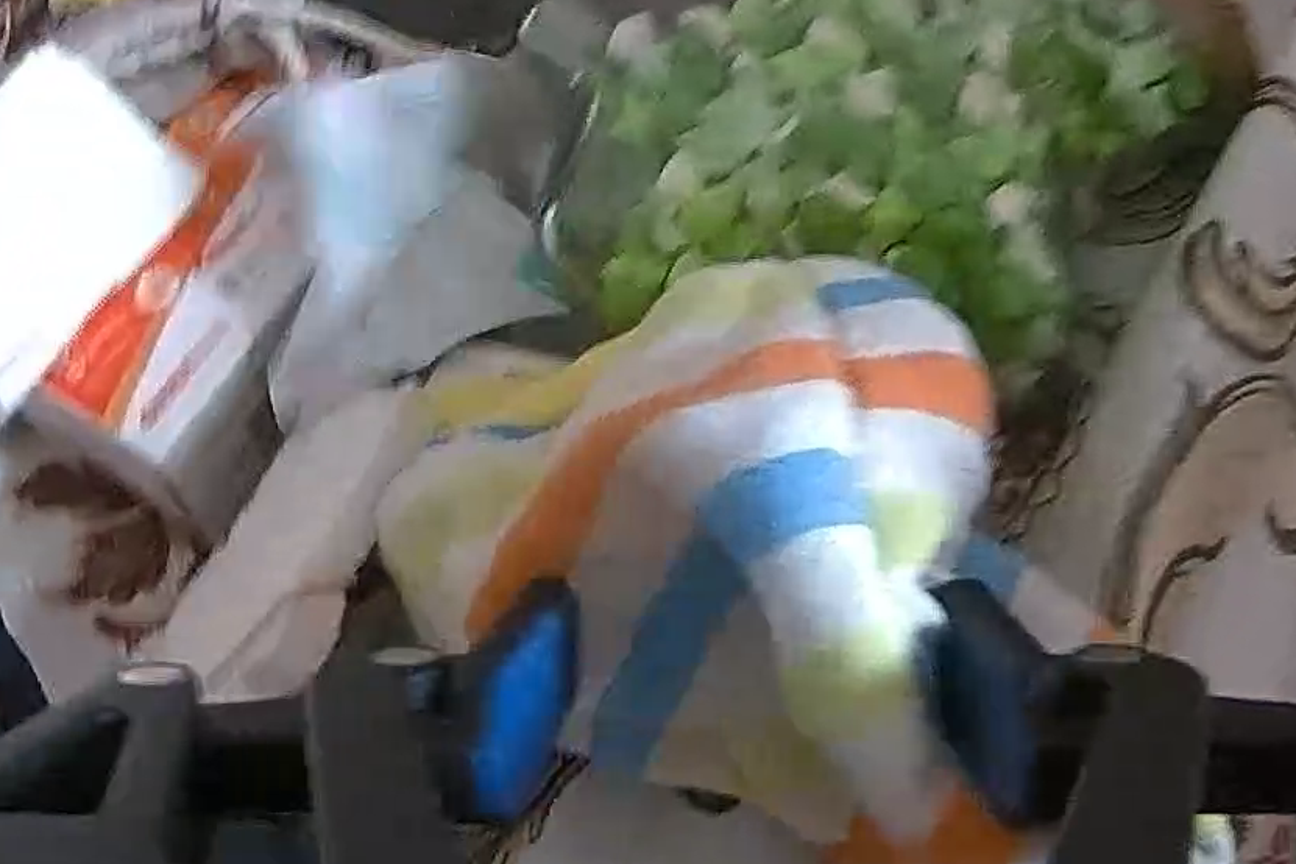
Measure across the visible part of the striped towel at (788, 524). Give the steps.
True size ~ 7.3 cm
Edge pixels: (651, 775), (918, 288)
Size in pixels = sqrt((918 - 651)**2 + (775 - 288)**2) = 555 px
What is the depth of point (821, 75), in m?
0.248
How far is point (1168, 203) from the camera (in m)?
0.237
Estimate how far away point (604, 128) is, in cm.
25.5
